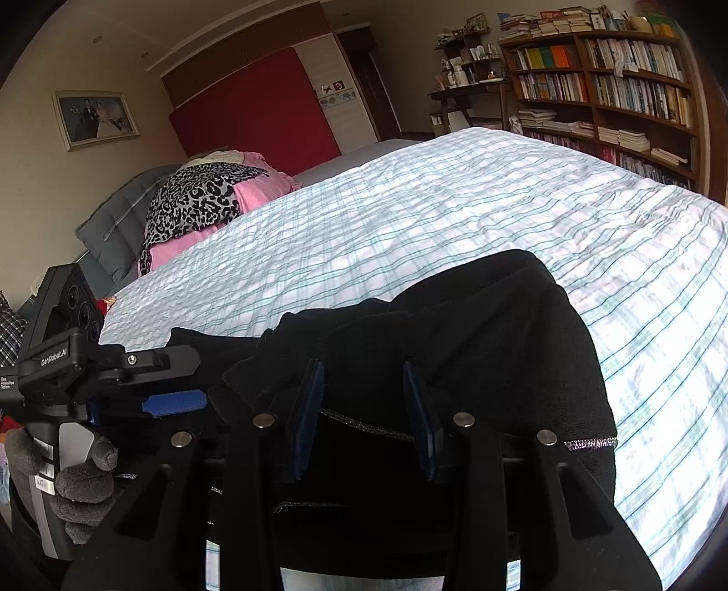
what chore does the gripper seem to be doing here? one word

folding

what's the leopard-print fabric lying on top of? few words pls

pink fabric

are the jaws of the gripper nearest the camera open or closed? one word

open

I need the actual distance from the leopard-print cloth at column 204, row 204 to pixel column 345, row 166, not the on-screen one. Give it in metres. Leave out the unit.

1.26

